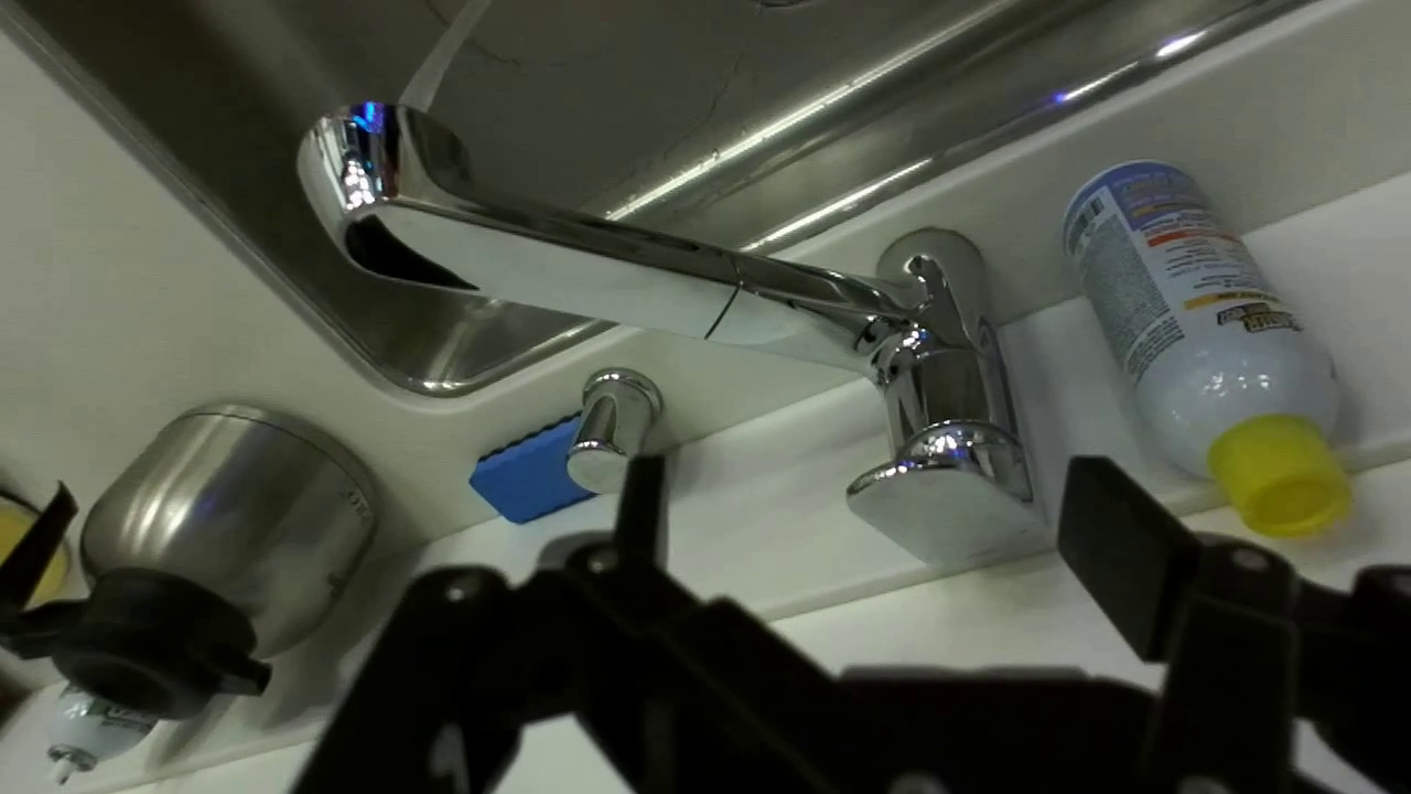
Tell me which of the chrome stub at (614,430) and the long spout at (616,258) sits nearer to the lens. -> Should be the long spout.
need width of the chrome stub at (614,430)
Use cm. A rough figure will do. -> Around 4 centimetres across.
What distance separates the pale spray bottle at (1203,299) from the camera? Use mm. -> It's about 306 millimetres away.
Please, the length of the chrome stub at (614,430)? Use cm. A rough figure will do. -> I'd guess 8 centimetres.
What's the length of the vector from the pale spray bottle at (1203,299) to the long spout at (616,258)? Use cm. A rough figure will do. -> 22 centimetres or so.
